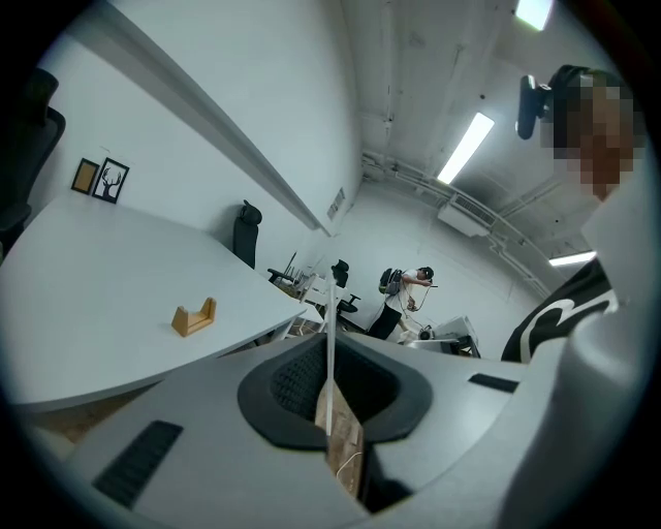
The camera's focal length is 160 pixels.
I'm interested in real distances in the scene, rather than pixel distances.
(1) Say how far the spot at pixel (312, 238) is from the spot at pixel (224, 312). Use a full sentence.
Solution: The distance of the spot at pixel (312, 238) from the spot at pixel (224, 312) is about 2.36 m.
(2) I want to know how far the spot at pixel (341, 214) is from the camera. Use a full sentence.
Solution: The z-distance from the camera to the spot at pixel (341, 214) is 2.95 m.
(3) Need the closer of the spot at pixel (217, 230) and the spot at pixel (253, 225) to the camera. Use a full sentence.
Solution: Between the spot at pixel (217, 230) and the spot at pixel (253, 225), the lens is nearest to the spot at pixel (217, 230).
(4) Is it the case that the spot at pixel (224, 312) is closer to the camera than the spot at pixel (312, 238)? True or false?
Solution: True
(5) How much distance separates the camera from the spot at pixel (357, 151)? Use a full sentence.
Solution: From where the picture was taken, the spot at pixel (357, 151) is about 2.22 m away.
